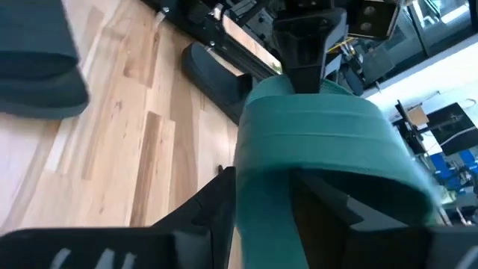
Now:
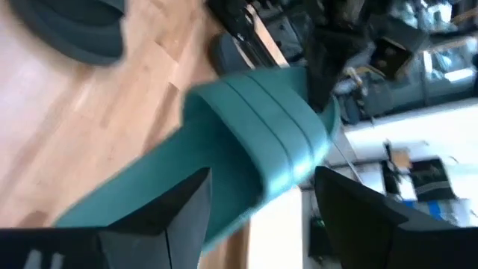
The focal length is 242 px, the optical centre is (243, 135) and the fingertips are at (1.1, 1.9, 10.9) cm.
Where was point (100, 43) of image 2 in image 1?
[61, 95]
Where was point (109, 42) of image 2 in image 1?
[70, 91]
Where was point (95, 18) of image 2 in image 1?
[49, 71]
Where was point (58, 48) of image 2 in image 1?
[16, 113]
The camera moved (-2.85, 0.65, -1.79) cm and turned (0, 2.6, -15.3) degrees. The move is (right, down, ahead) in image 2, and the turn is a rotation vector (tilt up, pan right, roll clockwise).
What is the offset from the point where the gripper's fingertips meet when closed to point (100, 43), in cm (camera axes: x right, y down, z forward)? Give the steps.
Same point in image 1: (61, 95)
Lens distortion: small
With the camera's turn undone = (61, 95) rotated by (0, -2.6, 15.3) degrees = (61, 44)
Disparity in x = 61 - 100 = -39 px
Pixels from centre = 61 - 243 = -182 px
Depth = (focal length · move right - pixels from centre · move ahead) / disparity = (242 · (-2.85) - (-182) · (-1.79)) / (-39) = (-689.7 - 325.78) / (-39) = -1015.48 / (-39) = 26.0 cm
Right of the camera ≈ -15.6 cm
Down from the camera ≈ -9.9 cm
From the fingertips = (right, down, depth) - fingertips = (-15.6, -9.9, 26.0) - (1.1, 1.9, 10.9) = (-16.7, -11.8, 15.1) cm
Would the fingertips close on that exact spot? no
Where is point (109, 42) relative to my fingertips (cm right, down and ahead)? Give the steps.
Same point in image 1: (70, 91)
Lens distortion: small
With the camera's turn undone = (70, 91) rotated by (0, -2.6, 15.3) degrees = (72, 43)
Disparity in x = 72 - 109 = -37 px
Pixels from centre = 72 - 243 = -171 px
Depth = (focal length · move right - pixels from centre · move ahead) / disparity = (242 · (-2.85) - (-171) · (-1.79)) / (-37) = (-689.7 - 306.09) / (-37) = -995.79 / (-37) = 26.9 cm
Right of the camera ≈ -15.1 cm
Down from the camera ≈ -10.4 cm
From the fingertips = (right, down, depth) - fingertips = (-15.1, -10.4, 26.9) - (1.1, 1.9, 10.9) = (-16.2, -12.3, 16.0) cm
Would the fingertips close on that exact spot? no
